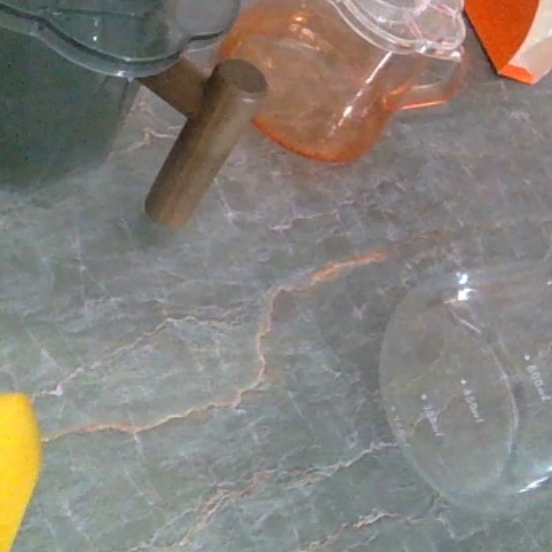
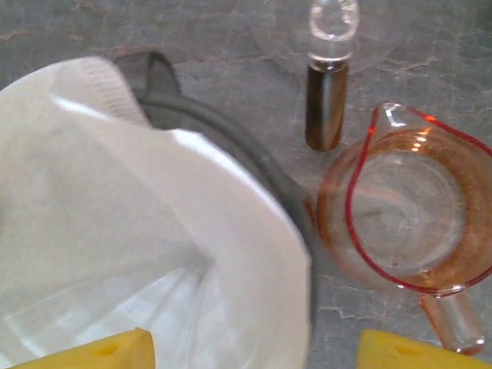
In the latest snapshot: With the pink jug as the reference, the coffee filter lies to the left in the picture.
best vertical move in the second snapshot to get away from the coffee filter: down
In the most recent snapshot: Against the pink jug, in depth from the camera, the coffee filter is closer.
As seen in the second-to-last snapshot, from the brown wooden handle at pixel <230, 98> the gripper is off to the right.
